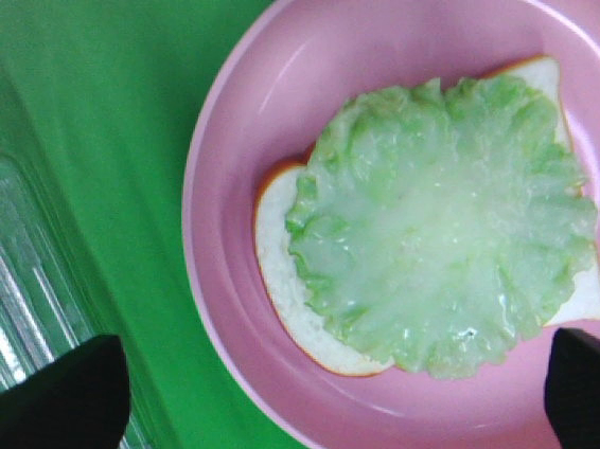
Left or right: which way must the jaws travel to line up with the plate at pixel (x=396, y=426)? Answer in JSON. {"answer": "right"}
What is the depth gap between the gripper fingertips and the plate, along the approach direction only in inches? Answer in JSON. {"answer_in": 3.2}
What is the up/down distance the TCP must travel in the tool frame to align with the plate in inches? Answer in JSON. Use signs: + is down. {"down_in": 3.5}
